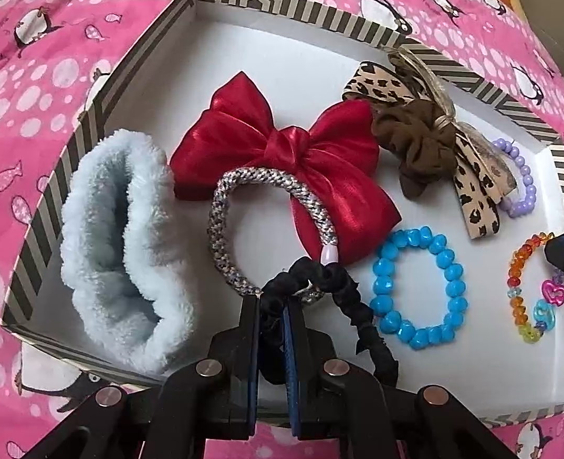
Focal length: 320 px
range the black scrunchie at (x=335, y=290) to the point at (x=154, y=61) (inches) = 6
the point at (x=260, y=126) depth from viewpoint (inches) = 6
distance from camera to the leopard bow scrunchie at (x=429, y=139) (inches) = 6
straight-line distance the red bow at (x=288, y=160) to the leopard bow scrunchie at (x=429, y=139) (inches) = 3
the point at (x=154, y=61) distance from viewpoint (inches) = 6
